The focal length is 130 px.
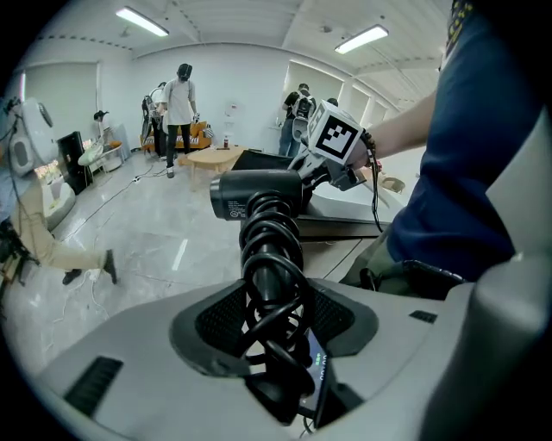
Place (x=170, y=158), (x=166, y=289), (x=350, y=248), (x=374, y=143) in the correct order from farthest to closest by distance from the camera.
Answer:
(x=170, y=158) > (x=166, y=289) > (x=350, y=248) > (x=374, y=143)

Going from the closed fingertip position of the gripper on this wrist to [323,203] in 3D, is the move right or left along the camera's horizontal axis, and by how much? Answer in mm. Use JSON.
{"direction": "right", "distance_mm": 129}

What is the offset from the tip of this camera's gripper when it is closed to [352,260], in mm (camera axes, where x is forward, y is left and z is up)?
(369, -321, -127)

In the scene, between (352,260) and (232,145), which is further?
(232,145)

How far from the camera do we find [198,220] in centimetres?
120.2

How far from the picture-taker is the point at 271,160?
0.512 m

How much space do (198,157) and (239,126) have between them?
7.087 feet

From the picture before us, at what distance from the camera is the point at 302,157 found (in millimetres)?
261

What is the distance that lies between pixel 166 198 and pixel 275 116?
3.111 m

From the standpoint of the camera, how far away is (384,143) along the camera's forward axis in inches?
6.92

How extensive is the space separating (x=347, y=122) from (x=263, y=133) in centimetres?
361.8

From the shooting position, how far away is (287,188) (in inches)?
5.52

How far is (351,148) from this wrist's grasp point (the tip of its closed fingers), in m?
0.203

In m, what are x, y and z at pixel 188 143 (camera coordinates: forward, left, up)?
(2.008, 1.593, 1.397)

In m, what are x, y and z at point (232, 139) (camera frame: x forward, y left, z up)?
(2.913, 1.020, 1.972)

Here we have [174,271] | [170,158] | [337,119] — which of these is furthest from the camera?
[170,158]

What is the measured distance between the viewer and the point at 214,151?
1.514 meters

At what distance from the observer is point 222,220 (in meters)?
1.254

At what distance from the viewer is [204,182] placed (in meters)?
1.768

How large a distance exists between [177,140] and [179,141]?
0.237ft

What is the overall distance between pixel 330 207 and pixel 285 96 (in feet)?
12.141

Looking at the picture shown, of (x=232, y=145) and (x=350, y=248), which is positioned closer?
(x=350, y=248)

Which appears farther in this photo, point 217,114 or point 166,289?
point 217,114

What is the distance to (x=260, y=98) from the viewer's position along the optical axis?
8.208 feet

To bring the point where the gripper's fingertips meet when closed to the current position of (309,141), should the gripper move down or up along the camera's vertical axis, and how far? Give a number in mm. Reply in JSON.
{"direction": "up", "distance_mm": 171}

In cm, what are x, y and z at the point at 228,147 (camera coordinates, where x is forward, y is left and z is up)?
(174.2, 65.2, 103.3)

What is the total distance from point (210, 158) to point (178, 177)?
0.898m
